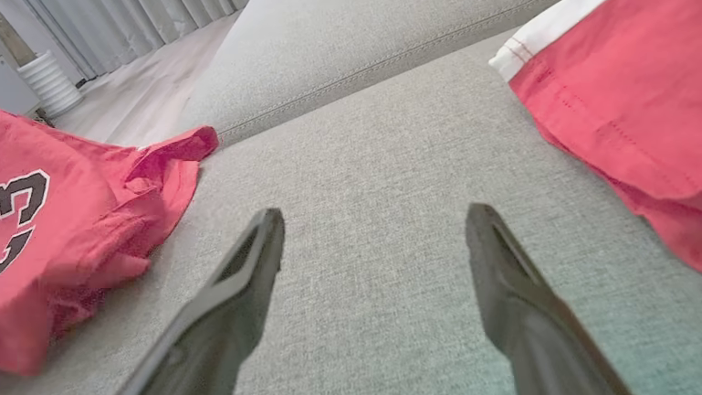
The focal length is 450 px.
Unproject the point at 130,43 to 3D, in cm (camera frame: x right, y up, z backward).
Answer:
(-171.9, 120.1, -352.3)

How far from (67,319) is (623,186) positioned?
10.12 inches

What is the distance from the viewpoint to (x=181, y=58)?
283.4cm

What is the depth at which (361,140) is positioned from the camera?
268 millimetres

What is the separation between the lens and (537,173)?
0.602 feet

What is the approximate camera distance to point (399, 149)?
0.789 ft

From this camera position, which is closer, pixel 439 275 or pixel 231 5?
pixel 439 275

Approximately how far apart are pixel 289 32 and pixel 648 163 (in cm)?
55.2

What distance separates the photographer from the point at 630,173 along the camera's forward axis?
144 mm

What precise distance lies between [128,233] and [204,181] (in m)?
0.094

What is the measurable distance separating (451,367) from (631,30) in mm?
155

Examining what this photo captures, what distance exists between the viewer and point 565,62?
0.654 feet

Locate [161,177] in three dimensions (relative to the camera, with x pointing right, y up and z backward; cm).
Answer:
(-14.9, 1.6, -36.0)

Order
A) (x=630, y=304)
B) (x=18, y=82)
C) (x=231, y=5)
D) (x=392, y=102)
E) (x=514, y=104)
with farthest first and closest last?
(x=231, y=5), (x=18, y=82), (x=392, y=102), (x=514, y=104), (x=630, y=304)

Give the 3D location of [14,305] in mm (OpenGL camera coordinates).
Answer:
(-151, -49, -205)

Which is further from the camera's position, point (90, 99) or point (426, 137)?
point (90, 99)

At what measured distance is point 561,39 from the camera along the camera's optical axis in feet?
0.660

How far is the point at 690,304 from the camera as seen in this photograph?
122mm

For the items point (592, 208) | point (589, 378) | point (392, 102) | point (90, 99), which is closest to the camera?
point (589, 378)

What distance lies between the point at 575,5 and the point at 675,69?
64 millimetres

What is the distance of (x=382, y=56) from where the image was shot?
1.647ft

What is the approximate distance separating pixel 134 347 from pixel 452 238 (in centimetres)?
14.8

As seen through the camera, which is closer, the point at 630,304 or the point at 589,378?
the point at 589,378
